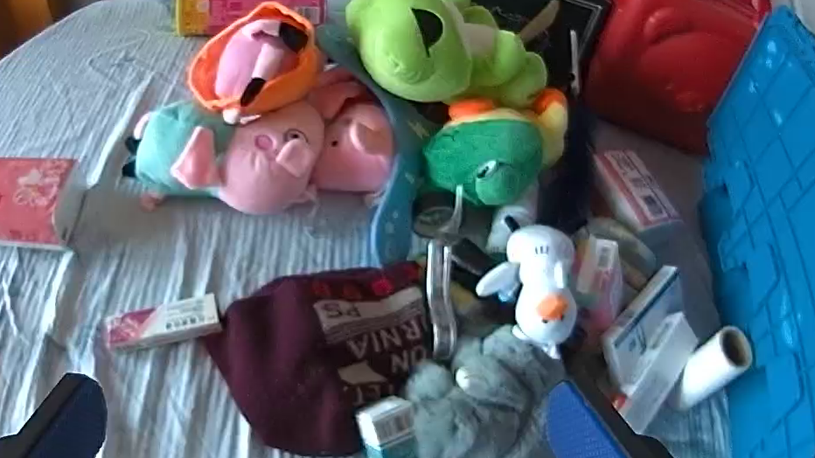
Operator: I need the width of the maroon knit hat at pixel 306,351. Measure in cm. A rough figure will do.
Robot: 17
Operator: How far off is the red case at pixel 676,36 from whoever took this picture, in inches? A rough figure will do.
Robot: 22
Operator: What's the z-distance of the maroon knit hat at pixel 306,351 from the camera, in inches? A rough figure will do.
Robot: 16
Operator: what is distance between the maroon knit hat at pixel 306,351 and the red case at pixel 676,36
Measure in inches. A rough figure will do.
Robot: 23
